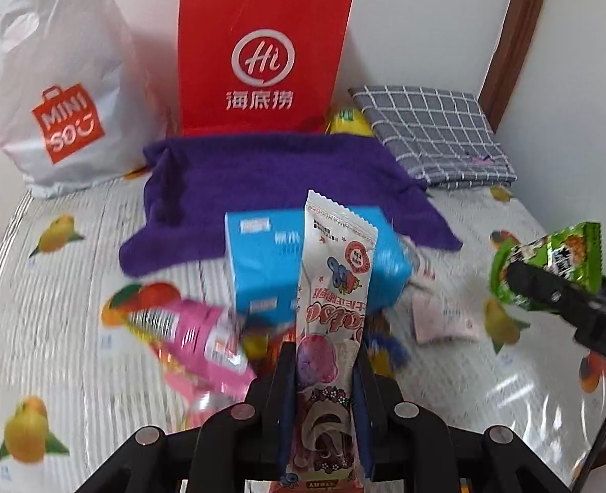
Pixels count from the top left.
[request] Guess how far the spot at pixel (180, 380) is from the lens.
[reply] 17.3 cm.
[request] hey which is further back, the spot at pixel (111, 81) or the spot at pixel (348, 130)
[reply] The spot at pixel (348, 130).
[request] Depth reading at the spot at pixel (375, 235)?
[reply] 13.1 cm.
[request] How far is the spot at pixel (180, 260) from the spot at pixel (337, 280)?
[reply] 23.0 cm.
